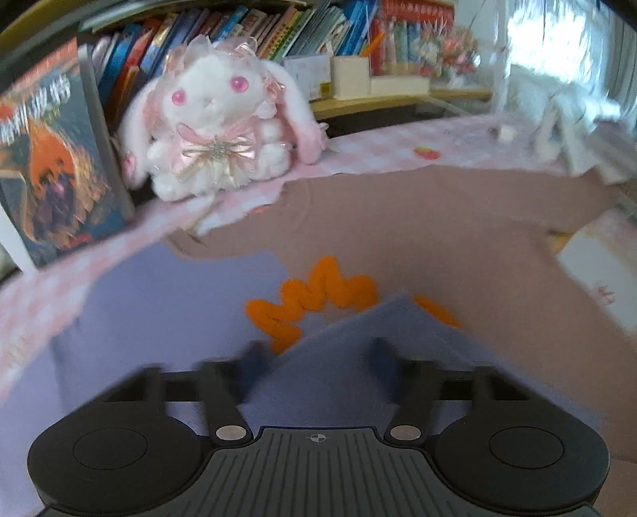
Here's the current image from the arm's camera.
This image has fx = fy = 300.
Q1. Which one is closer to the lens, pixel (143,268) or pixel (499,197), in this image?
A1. pixel (143,268)

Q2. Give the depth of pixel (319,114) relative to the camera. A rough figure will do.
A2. around 387 mm

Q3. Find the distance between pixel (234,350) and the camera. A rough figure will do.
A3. around 166 mm

